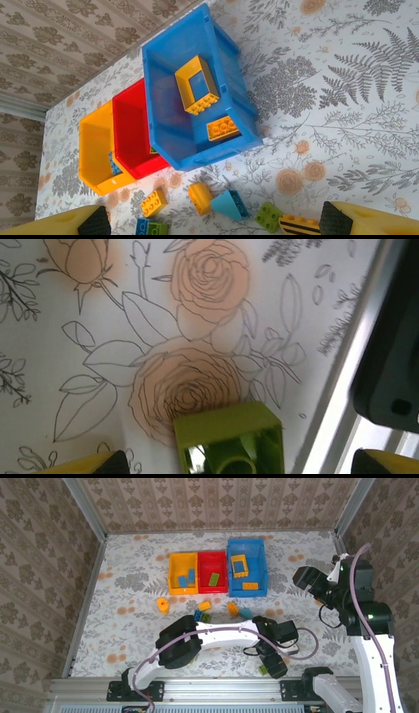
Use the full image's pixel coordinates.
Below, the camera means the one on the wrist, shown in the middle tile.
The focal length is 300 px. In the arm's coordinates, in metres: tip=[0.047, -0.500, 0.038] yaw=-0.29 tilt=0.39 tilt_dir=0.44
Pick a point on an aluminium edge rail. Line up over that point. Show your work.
Aluminium edge rail: at (331, 424)
Spot straight below the gripper: (239, 463)
Error right in the image ~ 0.046 m
Error up in the image ~ -0.002 m
Image right, in the arm's axes = (cos(yaw), sin(yaw)) = (cos(-0.29), sin(-0.29)) = (0.958, -0.286)
Image up, in the arm's axes = (-sin(yaw), cos(yaw)) = (0.286, 0.958)
Move = error right * image right + error up * image up = 0.046 * (0.958, -0.286) + (-0.002) * (0.286, 0.958) = (0.043, -0.015) m
New position = tip + move = (0.047, -0.500) + (0.043, -0.015) = (0.090, -0.515) m
Distance to move = sqrt(0.043**2 + (-0.015)**2) = 0.046 m
Lined up already (within 0.02 m)? 0.046 >= 0.02, so no
